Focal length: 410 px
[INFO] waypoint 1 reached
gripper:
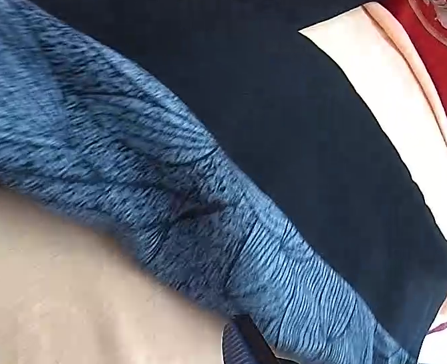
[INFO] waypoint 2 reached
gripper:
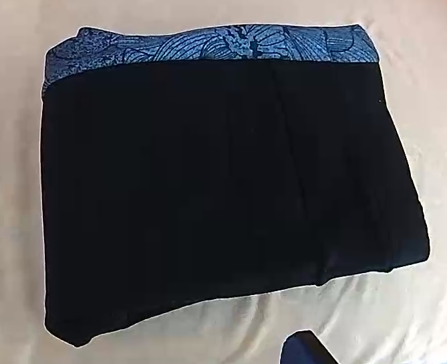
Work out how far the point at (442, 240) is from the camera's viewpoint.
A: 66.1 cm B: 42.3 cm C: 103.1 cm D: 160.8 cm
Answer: B: 42.3 cm
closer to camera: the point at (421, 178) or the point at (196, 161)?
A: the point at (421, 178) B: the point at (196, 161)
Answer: B: the point at (196, 161)
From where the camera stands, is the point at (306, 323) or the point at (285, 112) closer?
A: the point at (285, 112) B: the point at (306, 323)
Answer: A: the point at (285, 112)
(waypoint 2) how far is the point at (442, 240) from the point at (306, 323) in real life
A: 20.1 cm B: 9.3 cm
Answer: A: 20.1 cm
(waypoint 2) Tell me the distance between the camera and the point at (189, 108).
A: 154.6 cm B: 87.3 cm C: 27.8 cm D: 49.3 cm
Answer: C: 27.8 cm
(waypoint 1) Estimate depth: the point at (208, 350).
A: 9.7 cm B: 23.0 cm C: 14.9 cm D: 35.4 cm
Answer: C: 14.9 cm
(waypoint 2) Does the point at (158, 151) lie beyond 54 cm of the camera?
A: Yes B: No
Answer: B: No
